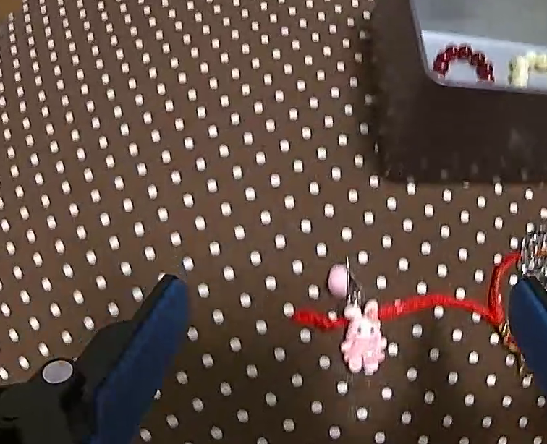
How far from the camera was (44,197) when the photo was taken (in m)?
0.185

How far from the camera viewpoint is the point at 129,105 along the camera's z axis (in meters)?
0.202

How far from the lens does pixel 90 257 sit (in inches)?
6.92

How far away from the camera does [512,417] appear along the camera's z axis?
146 millimetres

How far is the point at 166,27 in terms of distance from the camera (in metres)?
0.222

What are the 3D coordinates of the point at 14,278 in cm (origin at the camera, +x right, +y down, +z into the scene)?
(-11.4, 2.8, 17.0)

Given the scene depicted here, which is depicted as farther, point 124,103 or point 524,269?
point 124,103

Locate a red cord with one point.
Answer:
(430, 302)

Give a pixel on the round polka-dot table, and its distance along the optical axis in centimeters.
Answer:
(219, 71), 21.0 centimeters

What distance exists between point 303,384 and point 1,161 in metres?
0.173

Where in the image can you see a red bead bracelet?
(463, 61)

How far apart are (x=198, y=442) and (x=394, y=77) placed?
15.7cm

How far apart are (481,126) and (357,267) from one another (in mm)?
72

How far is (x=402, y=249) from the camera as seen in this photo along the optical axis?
175mm

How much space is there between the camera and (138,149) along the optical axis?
0.194m

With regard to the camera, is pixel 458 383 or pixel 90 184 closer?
pixel 458 383

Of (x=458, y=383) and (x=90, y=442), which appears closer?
(x=90, y=442)

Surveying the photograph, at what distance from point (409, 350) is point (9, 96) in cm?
23.2

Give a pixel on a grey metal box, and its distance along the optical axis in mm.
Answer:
(501, 144), 153 mm

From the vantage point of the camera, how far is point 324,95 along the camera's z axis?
0.204 meters

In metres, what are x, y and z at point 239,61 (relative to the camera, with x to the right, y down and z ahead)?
(-0.018, -0.079, 0.212)
